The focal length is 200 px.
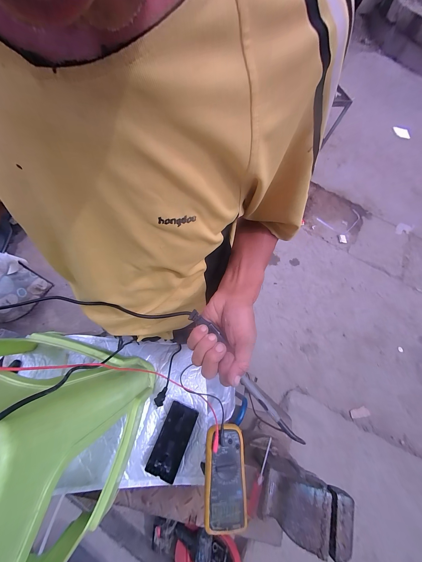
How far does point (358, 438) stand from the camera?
1158mm

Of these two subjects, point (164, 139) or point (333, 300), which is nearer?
point (164, 139)

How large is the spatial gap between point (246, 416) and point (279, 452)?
0.113 m

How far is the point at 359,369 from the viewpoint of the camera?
1340 mm

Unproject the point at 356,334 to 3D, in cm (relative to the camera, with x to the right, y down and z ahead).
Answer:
(103.2, 38.3, 143.5)

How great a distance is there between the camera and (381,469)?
1081 mm

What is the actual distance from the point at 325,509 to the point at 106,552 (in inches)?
32.00

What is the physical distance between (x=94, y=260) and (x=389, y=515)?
1667 millimetres

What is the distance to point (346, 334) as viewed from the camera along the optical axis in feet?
4.701

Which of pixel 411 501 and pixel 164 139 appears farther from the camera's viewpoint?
pixel 411 501

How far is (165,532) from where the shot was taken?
77.5cm

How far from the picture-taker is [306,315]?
1477 millimetres

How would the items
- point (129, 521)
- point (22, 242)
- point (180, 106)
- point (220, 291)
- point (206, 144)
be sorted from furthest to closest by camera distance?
point (22, 242), point (129, 521), point (220, 291), point (206, 144), point (180, 106)

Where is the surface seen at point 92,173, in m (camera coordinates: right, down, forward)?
(-0.099, -0.089, 0.168)

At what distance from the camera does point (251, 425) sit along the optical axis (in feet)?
1.937

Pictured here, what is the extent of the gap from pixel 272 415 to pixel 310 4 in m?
0.384

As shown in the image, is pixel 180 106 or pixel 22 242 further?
pixel 22 242

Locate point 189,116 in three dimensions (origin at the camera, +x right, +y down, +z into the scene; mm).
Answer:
(-16, -121, 148)

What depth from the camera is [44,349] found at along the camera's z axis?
0.575 meters

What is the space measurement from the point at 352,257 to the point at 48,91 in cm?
201.8

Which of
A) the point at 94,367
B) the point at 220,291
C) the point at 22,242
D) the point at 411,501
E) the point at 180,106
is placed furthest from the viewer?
the point at 22,242

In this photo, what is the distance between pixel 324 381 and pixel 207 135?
1.553 m

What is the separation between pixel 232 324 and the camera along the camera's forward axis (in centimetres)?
27.8
